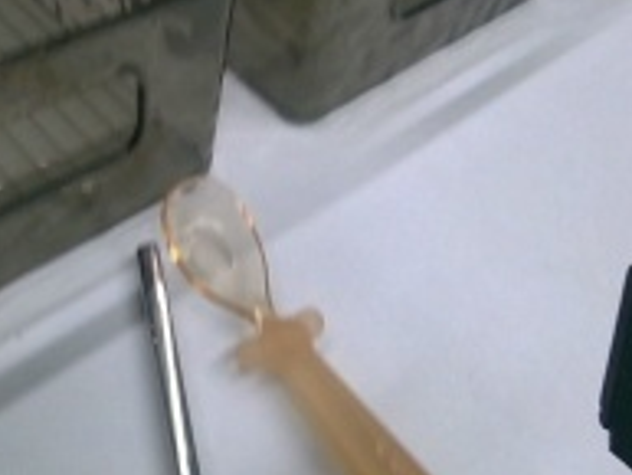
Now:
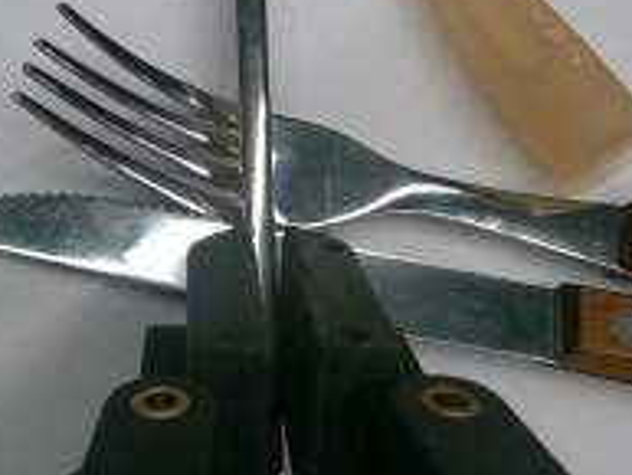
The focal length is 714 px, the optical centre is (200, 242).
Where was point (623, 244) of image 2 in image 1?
out of view
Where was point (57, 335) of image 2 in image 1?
out of view
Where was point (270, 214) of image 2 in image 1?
out of view
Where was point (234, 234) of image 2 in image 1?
out of view
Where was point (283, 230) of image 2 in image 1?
out of view
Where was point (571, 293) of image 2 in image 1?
out of view
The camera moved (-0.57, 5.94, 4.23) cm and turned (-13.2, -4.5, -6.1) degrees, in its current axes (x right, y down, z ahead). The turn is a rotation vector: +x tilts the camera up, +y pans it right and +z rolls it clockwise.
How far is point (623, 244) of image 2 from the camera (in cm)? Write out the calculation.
Same point in image 1: out of view, so can't triangulate
Estimated depth ≈ 12.0 cm
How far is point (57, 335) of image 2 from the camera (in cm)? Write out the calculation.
Same point in image 1: out of view, so can't triangulate
Estimated depth ≈ 11.7 cm
